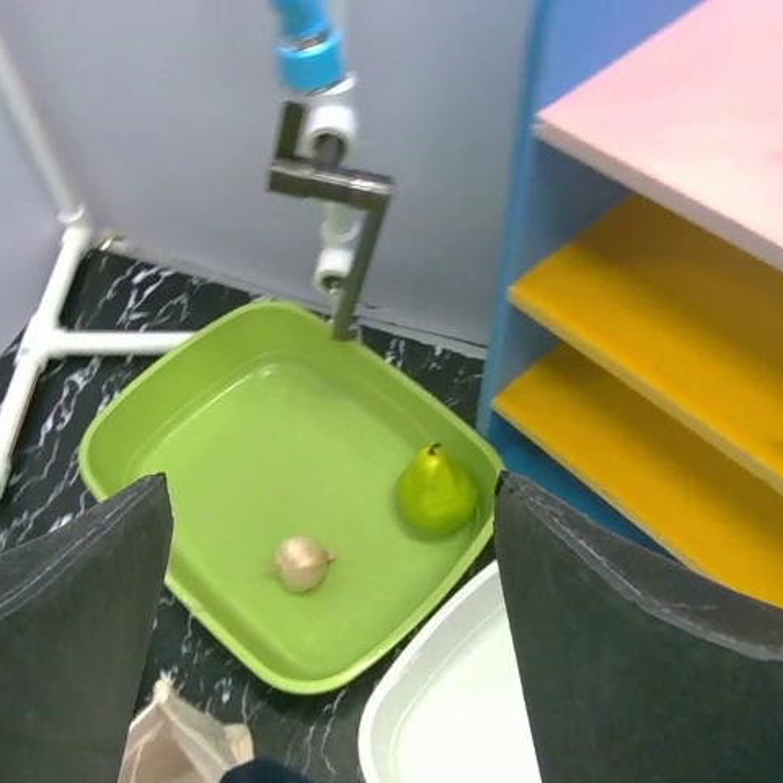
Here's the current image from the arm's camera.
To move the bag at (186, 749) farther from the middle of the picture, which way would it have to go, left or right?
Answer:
left
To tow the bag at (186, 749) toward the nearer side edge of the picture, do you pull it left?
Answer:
yes
